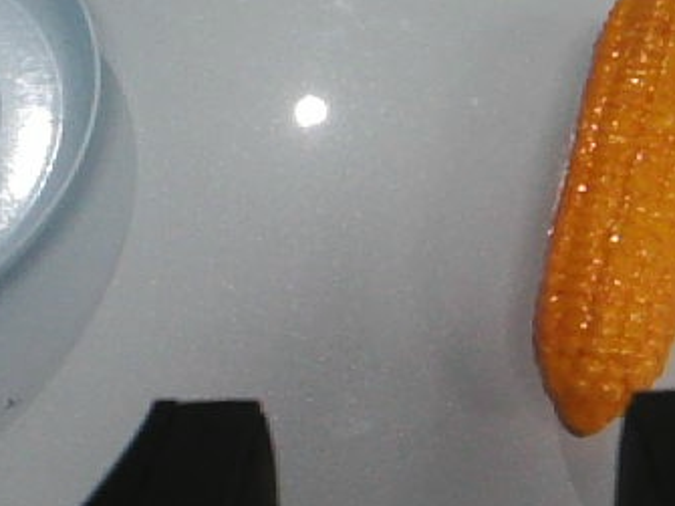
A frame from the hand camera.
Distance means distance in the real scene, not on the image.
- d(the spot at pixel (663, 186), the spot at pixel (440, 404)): 8.9cm
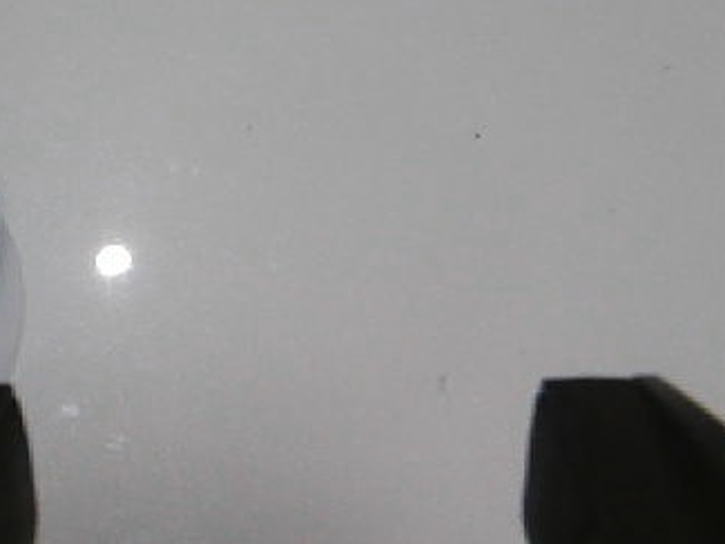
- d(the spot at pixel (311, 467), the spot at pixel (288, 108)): 16.3cm
